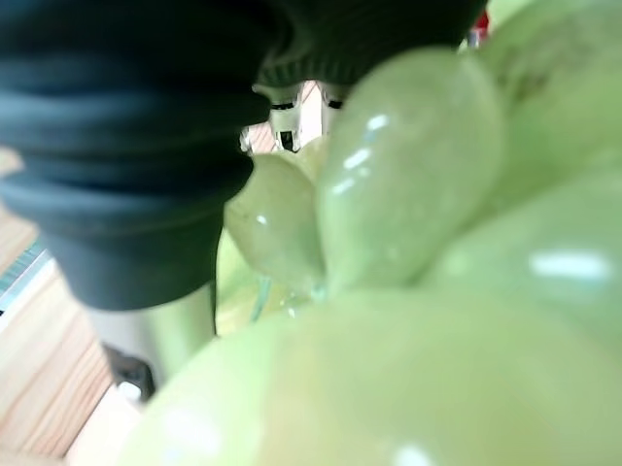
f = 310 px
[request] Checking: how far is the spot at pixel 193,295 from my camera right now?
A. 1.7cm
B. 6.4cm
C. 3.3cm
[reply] B. 6.4cm
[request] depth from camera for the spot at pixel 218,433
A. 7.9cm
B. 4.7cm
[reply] A. 7.9cm
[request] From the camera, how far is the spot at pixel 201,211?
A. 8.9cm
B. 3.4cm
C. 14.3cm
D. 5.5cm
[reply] D. 5.5cm
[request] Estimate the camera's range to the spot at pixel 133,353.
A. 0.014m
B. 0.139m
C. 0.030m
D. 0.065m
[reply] D. 0.065m
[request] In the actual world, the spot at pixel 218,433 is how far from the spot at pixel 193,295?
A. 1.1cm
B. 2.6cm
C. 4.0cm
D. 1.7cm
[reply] C. 4.0cm
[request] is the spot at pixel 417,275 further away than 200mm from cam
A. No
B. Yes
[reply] A. No
